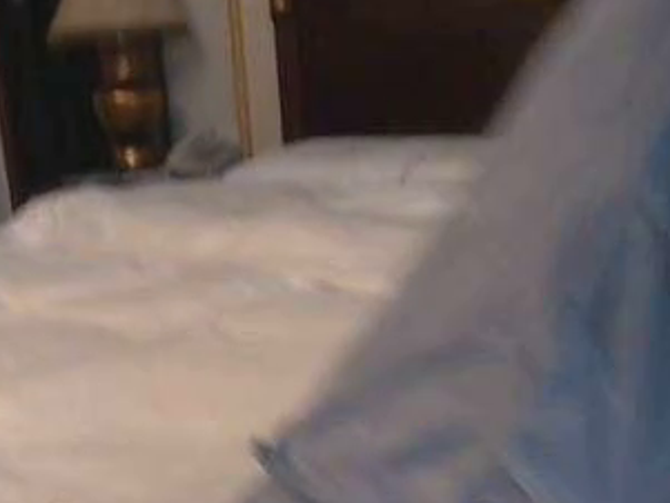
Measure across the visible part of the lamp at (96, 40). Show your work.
True size ~ 34.9 cm
Endpoints: (49, 33), (156, 50)
Size in the image = sqrt((156 - 49)**2 + (50 - 33)**2) = 108 px
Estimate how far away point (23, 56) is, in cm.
371.7
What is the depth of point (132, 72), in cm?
271.6
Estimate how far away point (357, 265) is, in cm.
109.9
